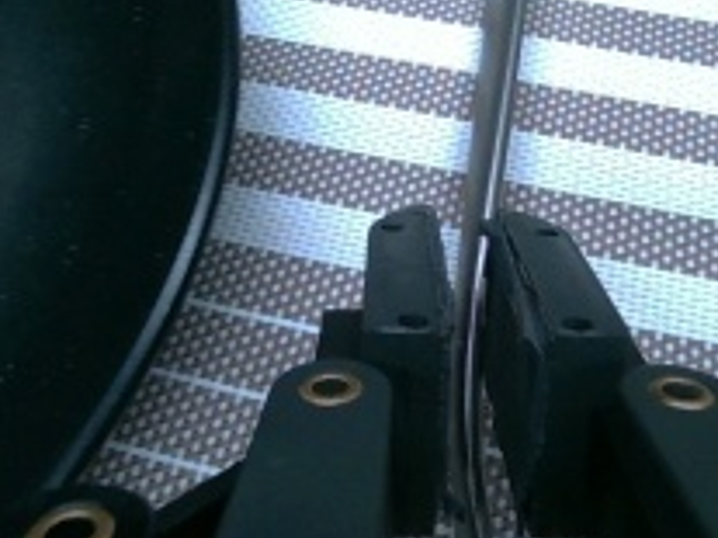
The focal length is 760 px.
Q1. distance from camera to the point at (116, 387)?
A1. 9.4 cm

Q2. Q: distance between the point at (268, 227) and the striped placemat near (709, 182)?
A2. 7.8 cm

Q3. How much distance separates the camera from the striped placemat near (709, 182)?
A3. 13.0 cm

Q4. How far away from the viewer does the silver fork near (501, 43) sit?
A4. 14.0 cm

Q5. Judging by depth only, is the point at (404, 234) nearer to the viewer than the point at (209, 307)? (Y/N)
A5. Y

